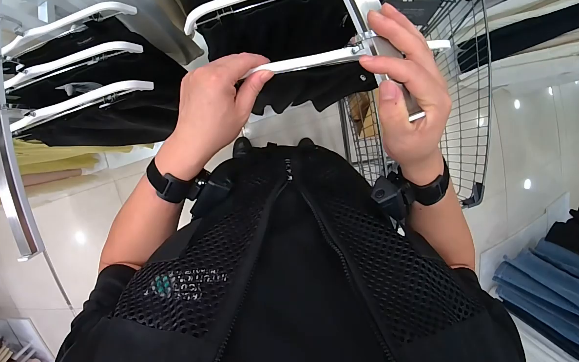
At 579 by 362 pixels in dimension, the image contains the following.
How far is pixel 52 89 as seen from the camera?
0.405m

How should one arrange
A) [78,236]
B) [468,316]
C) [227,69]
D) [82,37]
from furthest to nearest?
[78,236] > [82,37] > [227,69] > [468,316]

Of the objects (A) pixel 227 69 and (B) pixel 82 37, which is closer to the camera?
(A) pixel 227 69

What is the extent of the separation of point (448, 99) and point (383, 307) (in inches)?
7.30

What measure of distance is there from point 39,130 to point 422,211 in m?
0.635

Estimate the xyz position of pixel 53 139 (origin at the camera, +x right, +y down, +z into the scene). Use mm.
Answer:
(-468, -71, 457)

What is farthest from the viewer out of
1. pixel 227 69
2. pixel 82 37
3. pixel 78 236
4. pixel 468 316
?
pixel 78 236

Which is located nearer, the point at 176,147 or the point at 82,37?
the point at 176,147

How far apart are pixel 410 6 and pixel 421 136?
76.3 centimetres

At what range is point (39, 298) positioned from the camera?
1.448 metres

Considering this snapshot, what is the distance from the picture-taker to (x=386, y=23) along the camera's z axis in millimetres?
217

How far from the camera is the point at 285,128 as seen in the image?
4.870 feet

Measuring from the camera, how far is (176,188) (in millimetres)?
340

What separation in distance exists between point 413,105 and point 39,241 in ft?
1.459

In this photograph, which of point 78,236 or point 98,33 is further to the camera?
point 78,236

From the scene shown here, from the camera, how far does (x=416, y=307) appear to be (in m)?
0.218

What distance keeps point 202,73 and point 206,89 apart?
21 millimetres

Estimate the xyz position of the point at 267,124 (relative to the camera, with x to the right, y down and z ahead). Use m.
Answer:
(-0.109, -0.273, 1.445)

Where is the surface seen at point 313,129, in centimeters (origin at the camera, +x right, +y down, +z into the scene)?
(12.4, -26.0, 150.4)

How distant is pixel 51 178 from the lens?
3.096ft

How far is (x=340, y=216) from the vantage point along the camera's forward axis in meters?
0.312

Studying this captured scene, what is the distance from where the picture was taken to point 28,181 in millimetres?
822

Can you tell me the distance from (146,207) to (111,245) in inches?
3.74
